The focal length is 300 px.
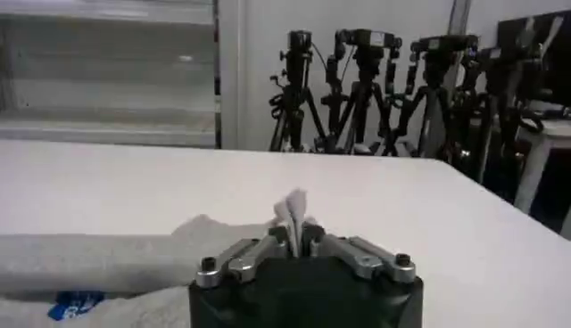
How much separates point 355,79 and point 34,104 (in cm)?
143.9

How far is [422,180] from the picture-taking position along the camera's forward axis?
0.484 m

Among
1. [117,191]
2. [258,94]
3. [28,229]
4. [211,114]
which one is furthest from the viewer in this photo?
[258,94]

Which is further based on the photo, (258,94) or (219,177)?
(258,94)

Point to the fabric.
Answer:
(293, 211)

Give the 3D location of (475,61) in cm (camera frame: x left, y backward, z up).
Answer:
(-62.2, -97.9, 36.3)

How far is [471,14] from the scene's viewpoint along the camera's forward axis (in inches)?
58.07

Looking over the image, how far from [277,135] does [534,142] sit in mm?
956

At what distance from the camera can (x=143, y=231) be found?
12.20 inches

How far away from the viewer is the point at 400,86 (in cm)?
148.4

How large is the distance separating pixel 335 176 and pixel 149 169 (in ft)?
0.979

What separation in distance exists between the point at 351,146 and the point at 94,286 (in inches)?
39.18

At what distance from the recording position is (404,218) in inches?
14.24

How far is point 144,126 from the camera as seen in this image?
1.045 m

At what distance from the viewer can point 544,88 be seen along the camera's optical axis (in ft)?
4.235

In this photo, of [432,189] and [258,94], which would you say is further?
[258,94]

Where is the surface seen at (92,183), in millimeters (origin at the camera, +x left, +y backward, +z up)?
(281, -418, -19)

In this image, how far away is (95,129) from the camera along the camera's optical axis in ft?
3.132
